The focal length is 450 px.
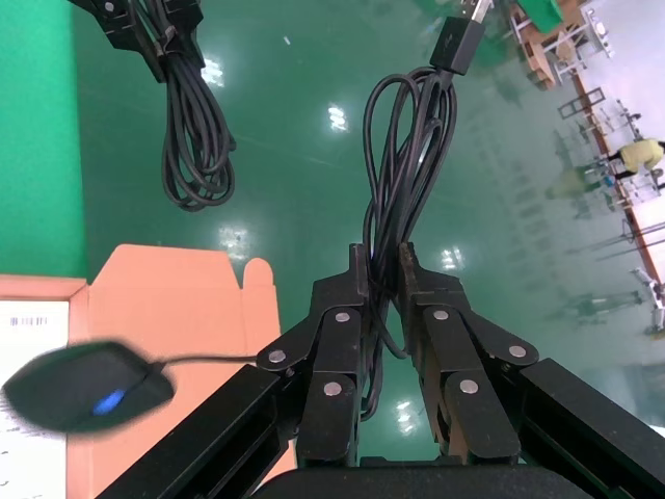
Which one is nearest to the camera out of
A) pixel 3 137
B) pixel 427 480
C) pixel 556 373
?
pixel 427 480

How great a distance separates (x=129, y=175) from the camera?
60.6 cm

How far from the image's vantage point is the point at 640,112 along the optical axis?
360.9 centimetres

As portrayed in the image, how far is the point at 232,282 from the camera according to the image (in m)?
0.576

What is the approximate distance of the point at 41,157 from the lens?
0.532 meters

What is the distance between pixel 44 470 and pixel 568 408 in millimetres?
508

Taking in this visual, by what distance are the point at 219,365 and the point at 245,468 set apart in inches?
18.70

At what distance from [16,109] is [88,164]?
0.091 m

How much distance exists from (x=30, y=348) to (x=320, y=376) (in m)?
0.483

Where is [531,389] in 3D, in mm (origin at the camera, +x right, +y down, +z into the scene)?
(40, 28, 89)

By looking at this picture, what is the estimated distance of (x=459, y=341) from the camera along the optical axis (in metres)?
0.100

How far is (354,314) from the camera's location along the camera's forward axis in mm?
114

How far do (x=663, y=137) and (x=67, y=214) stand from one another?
4.341 metres

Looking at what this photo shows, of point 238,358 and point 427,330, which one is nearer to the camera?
point 427,330

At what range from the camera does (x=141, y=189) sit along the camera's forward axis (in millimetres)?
611

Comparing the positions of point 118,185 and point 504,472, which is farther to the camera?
point 118,185

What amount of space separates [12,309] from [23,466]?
15.0cm

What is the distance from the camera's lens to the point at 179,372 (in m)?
0.502

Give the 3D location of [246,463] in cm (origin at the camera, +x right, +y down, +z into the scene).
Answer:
(-1.6, 4.0, 8.6)

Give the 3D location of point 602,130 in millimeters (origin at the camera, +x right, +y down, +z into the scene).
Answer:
(2307, -1018, 3755)

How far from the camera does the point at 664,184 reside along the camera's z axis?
3565 mm

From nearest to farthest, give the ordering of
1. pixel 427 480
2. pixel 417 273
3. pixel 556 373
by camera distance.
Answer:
pixel 427 480 < pixel 556 373 < pixel 417 273

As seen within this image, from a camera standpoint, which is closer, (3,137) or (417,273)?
(417,273)
